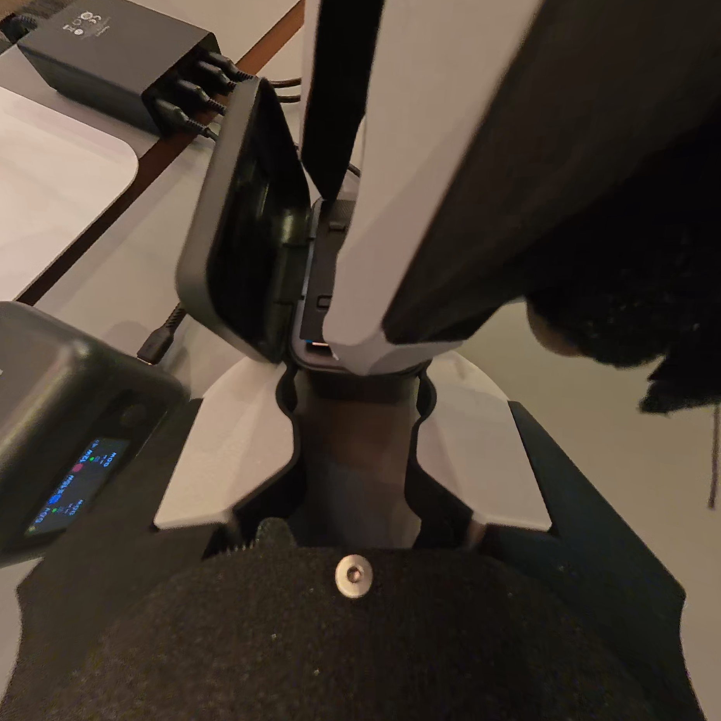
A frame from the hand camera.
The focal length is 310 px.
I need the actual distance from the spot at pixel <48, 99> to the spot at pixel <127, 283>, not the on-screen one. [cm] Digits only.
16.8
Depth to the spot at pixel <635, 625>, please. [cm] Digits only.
4.8
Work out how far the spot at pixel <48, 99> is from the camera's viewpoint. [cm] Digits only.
21.3
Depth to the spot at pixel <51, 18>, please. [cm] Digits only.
19.8
